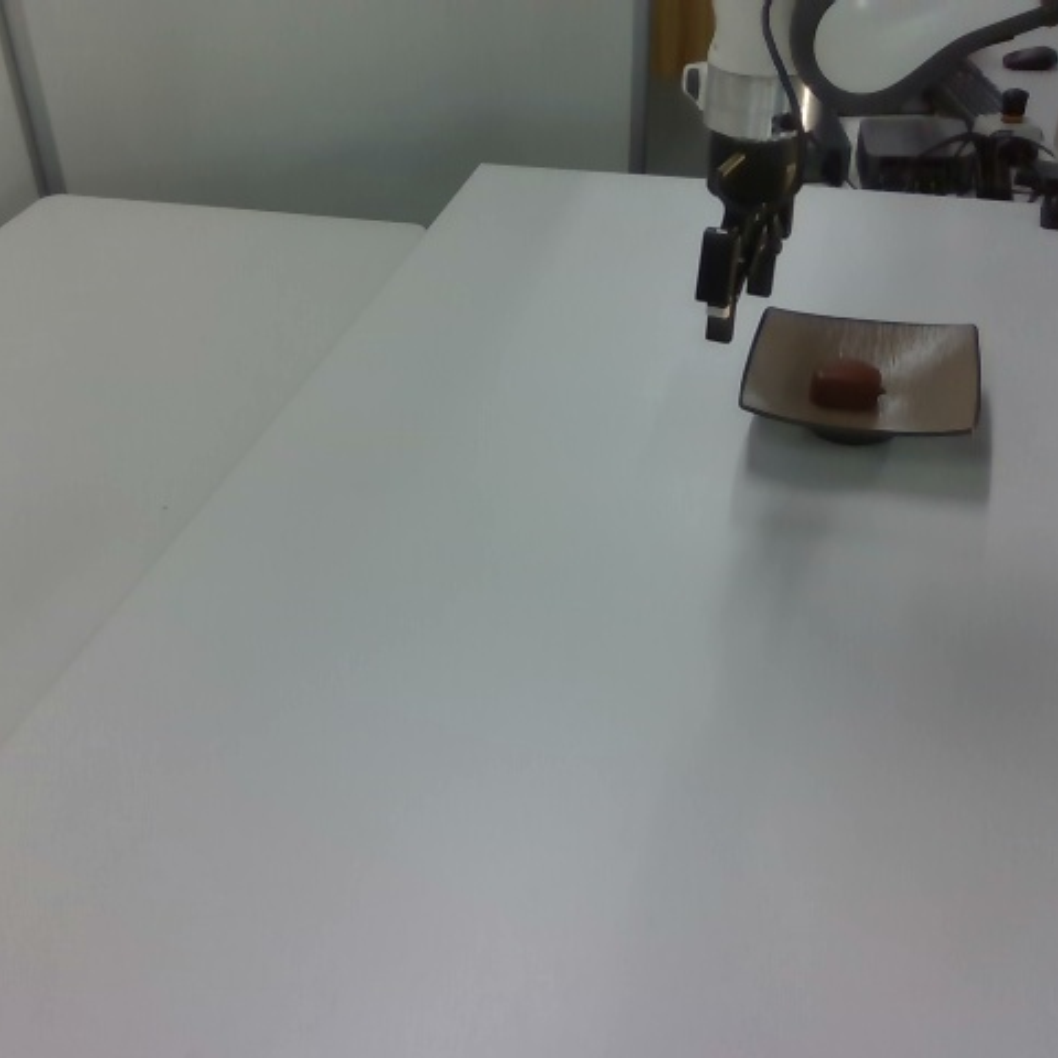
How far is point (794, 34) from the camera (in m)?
0.904
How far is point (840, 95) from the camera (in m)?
0.894
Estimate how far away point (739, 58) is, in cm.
99.1
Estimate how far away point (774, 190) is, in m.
1.047
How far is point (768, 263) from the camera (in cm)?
116.1
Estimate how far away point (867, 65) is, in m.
0.869
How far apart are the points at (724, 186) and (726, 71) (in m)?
0.089
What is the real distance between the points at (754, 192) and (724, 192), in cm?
2.5
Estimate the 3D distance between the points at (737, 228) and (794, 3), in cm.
17.4
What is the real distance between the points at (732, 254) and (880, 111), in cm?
17.3
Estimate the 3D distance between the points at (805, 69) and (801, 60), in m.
0.007
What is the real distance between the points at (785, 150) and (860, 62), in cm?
16.3
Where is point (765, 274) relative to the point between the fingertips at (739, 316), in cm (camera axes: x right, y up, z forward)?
2.7, 3.9, 1.4
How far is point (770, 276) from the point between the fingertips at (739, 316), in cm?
4.9
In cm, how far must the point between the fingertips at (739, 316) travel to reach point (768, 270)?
5.1
